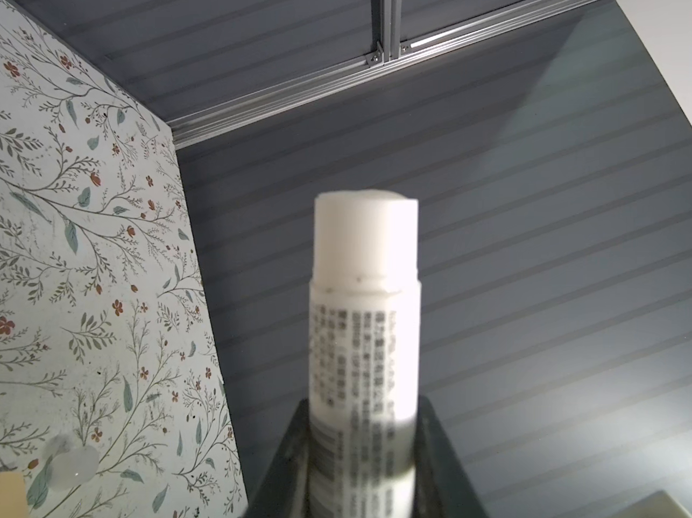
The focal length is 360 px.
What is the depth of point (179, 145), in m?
0.736
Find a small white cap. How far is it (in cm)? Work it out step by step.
Position in the image: (367, 222)
Edges: (314, 238), (417, 240)
Span in pixels = √((417 - 314)² + (240 - 238)²) = 103 px
Real span ≈ 2.2 cm
Distance = focal length · real span / span in pixels = 360 · 2.2 / 103 = 7.7 cm
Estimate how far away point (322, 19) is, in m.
0.605
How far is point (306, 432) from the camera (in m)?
0.080
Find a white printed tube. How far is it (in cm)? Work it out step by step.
Position in the image: (363, 328)
Edges: (309, 362), (418, 364)
Span in pixels = √((418 - 309)² + (364 - 362)²) = 109 px
Real span ≈ 2.3 cm
Distance = focal length · real span / span in pixels = 360 · 2.3 / 109 = 7.6 cm
